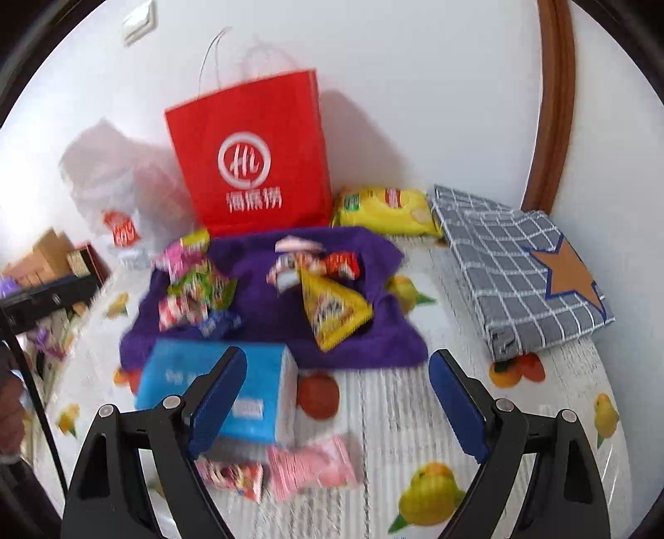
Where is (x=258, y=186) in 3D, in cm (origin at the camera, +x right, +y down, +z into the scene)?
(-11.6, -14.2, 34.8)

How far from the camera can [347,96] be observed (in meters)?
0.352

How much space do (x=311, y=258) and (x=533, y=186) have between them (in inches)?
20.19

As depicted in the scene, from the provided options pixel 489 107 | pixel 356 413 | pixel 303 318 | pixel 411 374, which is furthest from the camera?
pixel 489 107

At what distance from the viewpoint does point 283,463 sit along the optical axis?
169mm

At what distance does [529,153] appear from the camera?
383 millimetres

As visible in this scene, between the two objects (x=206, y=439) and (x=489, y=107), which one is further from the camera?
(x=489, y=107)

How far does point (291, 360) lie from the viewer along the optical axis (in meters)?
0.229

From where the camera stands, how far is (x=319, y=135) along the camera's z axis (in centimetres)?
30.8

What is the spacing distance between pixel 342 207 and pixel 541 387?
1.264ft

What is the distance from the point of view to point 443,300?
12.15 inches

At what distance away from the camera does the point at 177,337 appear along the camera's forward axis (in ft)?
0.936

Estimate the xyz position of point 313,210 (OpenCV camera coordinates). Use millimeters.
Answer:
(-36, -107, 373)

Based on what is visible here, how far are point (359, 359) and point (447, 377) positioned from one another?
161 millimetres

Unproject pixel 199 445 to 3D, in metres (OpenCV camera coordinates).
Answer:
(-0.044, 0.052, 0.061)

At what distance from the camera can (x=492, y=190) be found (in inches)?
18.14

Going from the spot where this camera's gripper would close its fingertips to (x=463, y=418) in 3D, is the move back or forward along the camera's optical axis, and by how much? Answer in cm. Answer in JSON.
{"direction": "back", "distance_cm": 5.6}

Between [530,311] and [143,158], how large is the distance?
0.634 m

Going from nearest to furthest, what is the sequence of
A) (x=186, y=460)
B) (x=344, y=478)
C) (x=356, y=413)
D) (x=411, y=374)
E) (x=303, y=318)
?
(x=186, y=460) < (x=344, y=478) < (x=356, y=413) < (x=411, y=374) < (x=303, y=318)

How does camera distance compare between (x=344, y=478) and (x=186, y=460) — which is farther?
(x=344, y=478)

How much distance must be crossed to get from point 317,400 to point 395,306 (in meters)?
0.132

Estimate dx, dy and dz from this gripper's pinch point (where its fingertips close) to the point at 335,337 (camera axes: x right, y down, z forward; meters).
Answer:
(-0.003, 0.016, 0.112)

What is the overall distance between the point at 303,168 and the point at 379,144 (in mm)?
179

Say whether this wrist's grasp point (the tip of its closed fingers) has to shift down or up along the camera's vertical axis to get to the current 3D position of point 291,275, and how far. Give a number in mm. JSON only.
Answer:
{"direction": "up", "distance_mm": 44}

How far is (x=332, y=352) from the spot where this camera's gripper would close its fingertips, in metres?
0.113

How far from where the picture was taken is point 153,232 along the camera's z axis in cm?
36.4

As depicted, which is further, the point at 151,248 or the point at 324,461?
the point at 151,248
